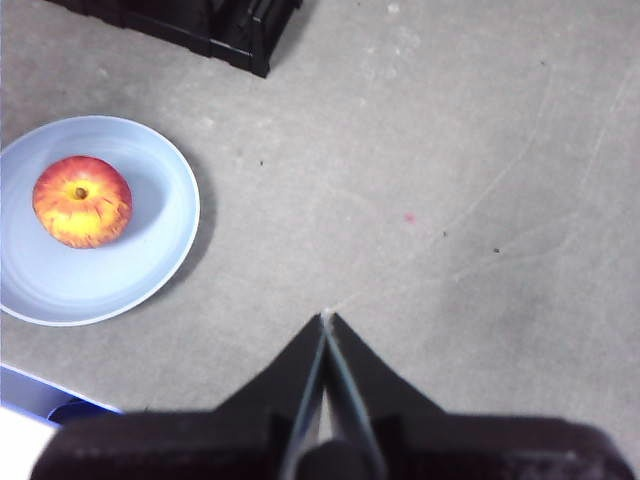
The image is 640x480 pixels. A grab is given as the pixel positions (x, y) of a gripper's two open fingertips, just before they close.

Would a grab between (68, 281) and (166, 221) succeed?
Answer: No

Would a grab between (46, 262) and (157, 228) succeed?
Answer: No

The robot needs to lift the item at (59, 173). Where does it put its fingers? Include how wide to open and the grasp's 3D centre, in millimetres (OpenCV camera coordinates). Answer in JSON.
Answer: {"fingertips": [[44, 242], [132, 172]], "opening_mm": 90, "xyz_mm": [-201, -27, 383]}

